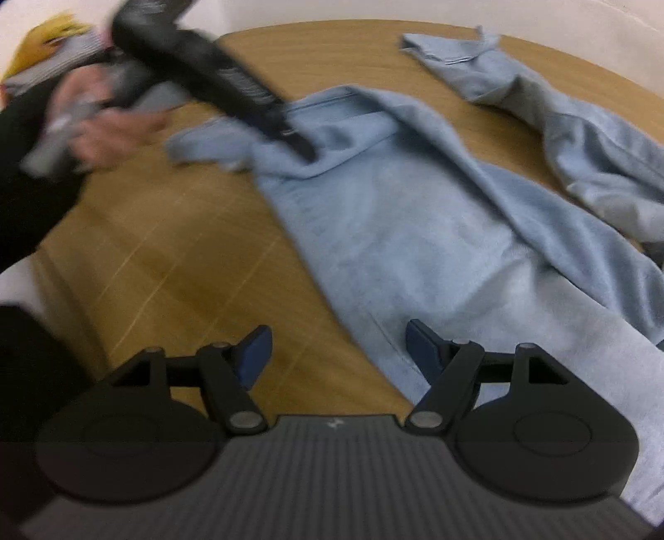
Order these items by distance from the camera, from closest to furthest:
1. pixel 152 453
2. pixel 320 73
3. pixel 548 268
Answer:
1. pixel 152 453
2. pixel 548 268
3. pixel 320 73

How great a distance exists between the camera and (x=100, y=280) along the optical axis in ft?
0.731

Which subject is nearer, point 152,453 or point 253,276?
point 152,453

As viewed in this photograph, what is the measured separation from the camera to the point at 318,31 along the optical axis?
1.582 feet

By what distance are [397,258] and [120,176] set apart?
0.359 metres

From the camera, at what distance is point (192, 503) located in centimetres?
3.5

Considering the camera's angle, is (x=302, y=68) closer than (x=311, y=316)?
No

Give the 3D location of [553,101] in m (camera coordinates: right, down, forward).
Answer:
(0.186, -0.148, 0.178)

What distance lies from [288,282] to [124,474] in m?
0.153

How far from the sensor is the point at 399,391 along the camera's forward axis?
141mm

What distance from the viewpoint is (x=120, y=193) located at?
28.9 cm

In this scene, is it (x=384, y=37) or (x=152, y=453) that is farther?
(x=384, y=37)

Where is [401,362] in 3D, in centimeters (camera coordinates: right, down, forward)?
(3.4, 4.3, 14.8)

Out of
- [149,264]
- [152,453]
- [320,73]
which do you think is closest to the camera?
[152,453]

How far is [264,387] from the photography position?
0.153m

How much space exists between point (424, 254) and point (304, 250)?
0.074 m

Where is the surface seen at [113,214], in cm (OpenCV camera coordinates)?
(-23.8, -6.8, 27.0)

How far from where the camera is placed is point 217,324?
0.179m

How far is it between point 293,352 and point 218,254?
0.308ft

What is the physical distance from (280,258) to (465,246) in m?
0.115

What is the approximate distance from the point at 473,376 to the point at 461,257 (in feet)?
0.345

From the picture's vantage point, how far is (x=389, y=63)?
0.328m

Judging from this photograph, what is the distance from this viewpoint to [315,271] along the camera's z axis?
18.5 cm
